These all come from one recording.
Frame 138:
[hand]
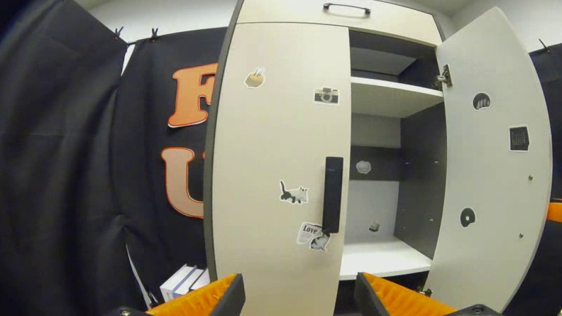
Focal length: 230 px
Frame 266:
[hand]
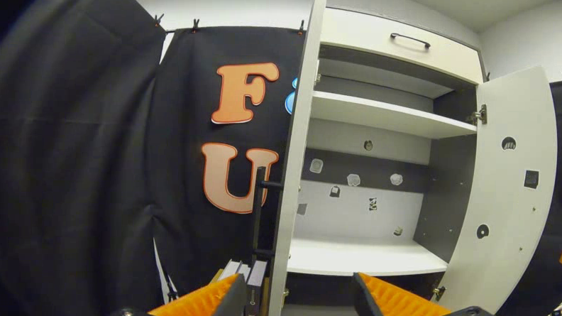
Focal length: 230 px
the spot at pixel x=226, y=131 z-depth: 58 centimetres.
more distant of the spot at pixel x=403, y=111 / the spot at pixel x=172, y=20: The spot at pixel x=172, y=20.
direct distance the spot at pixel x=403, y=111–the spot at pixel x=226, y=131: 43 centimetres.
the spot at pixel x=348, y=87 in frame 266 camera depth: 45 centimetres.
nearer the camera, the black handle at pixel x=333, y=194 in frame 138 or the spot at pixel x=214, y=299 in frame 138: The spot at pixel x=214, y=299 in frame 138.
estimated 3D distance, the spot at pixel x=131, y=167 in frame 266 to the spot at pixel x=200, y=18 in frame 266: 58 centimetres.
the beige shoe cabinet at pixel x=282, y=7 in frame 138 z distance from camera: 43 centimetres.
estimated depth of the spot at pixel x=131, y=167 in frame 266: 50 centimetres.
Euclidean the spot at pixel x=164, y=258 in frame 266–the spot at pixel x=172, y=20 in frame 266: 90 centimetres.
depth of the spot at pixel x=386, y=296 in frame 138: 10 centimetres.
